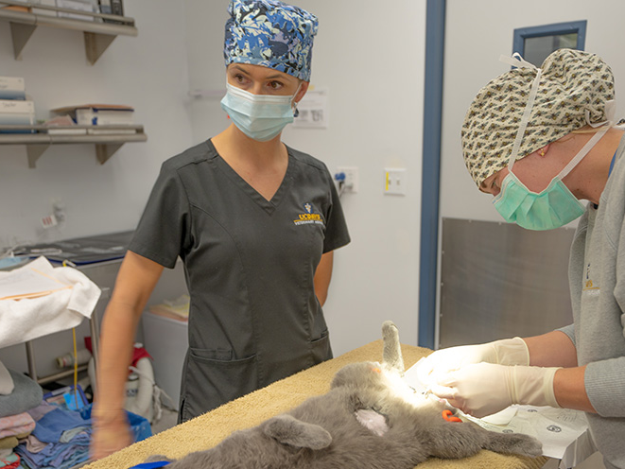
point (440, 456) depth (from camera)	1.190 m
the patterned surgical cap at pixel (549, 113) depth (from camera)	1.098 m
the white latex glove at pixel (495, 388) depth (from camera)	1.178 m
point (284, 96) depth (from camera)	1.427 m
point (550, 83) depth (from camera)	1.120 m
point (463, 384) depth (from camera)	1.199 m
